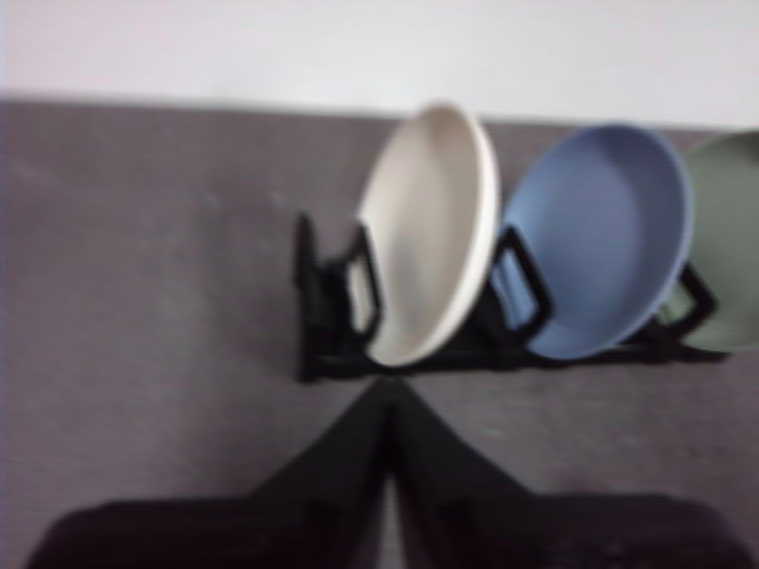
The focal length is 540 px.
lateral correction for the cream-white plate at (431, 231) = right
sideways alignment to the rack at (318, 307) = left 5.6 cm
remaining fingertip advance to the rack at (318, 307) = 28.6 cm
